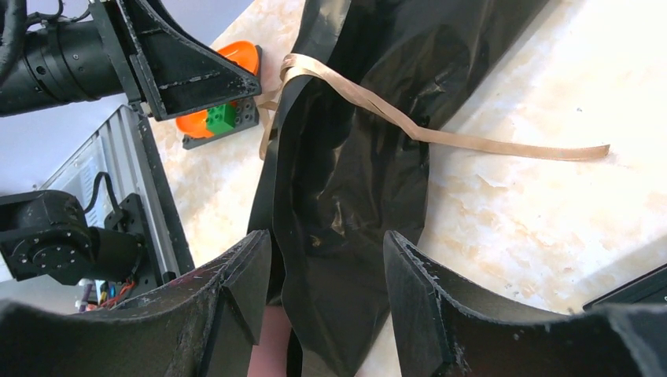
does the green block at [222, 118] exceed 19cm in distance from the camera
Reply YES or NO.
YES
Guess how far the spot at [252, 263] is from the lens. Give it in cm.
Maybe 11.4cm.
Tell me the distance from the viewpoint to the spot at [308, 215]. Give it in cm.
Maybe 24.8cm.
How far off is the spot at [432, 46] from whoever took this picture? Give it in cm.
It's about 25.2cm away.
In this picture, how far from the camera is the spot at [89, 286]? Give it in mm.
About 476mm.
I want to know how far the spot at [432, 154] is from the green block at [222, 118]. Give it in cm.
Best guess: 26.4cm.
